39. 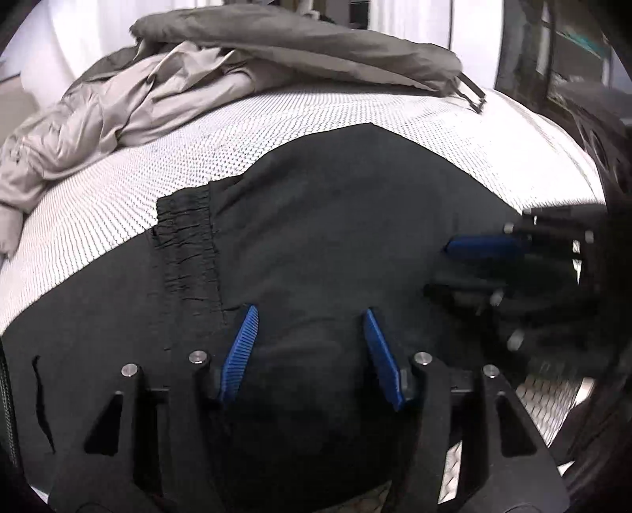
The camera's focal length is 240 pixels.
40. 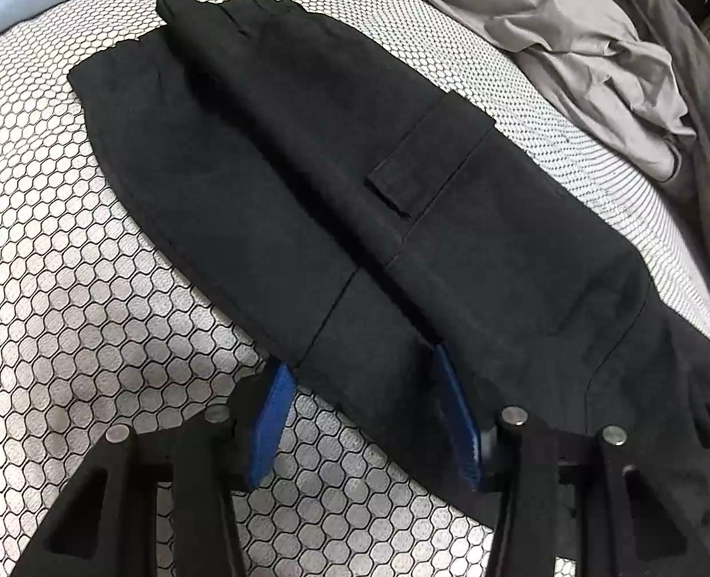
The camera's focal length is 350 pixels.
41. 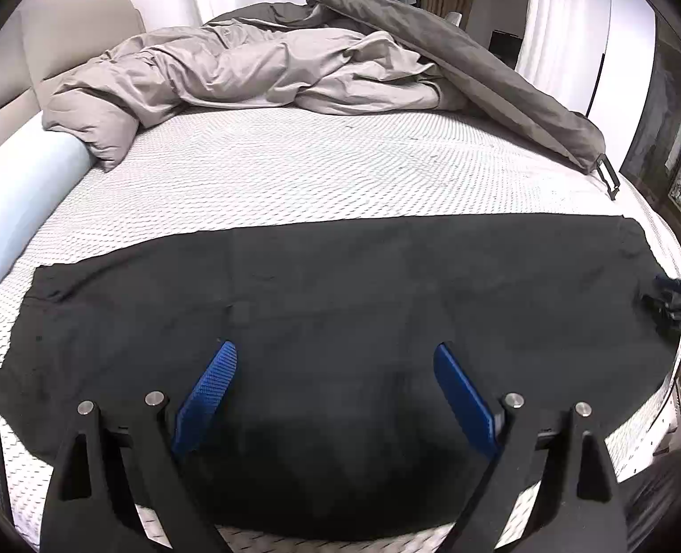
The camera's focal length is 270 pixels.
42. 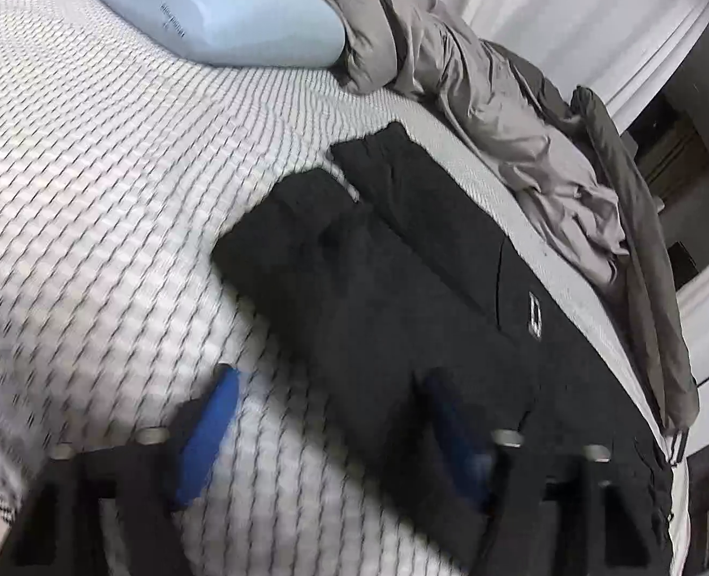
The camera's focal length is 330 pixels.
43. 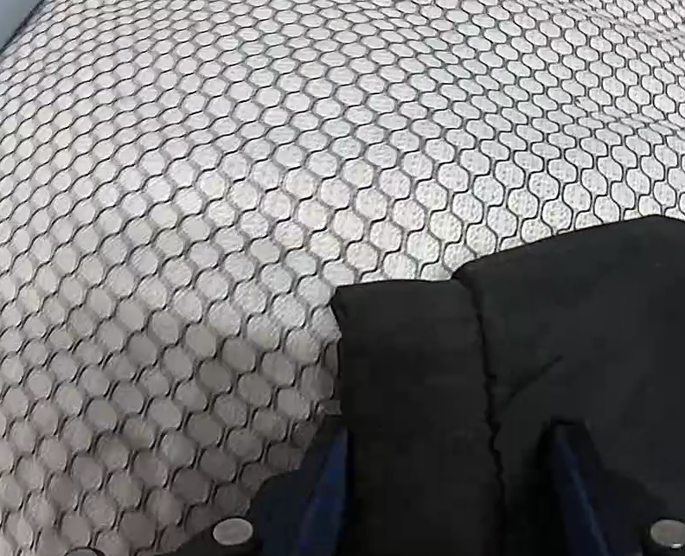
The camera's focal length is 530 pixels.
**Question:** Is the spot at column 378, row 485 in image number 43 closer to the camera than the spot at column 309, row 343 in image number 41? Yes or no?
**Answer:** Yes

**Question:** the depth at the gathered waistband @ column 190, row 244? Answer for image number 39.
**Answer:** Roughly 159 millimetres

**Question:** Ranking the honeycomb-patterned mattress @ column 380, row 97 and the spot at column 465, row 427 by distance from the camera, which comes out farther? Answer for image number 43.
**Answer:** The honeycomb-patterned mattress @ column 380, row 97

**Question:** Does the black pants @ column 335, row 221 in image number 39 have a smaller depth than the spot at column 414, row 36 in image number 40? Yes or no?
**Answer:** Yes

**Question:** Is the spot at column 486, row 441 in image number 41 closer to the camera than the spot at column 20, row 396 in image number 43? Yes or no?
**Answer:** Yes

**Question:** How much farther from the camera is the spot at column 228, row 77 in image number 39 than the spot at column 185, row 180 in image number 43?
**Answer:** 298 millimetres

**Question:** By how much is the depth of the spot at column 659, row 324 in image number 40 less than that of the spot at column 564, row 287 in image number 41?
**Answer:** 43 millimetres

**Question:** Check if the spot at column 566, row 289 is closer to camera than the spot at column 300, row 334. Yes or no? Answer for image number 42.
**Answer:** No

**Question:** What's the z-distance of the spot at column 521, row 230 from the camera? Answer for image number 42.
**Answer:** Roughly 553 millimetres

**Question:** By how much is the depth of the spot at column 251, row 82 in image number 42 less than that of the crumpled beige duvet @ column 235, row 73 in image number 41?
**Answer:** 114 millimetres

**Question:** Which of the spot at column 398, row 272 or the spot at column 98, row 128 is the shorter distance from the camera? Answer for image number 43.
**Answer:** The spot at column 398, row 272

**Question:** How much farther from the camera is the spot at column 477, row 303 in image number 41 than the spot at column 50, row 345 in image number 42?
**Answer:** 107 millimetres

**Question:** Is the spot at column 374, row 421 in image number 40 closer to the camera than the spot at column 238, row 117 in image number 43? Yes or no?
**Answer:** Yes

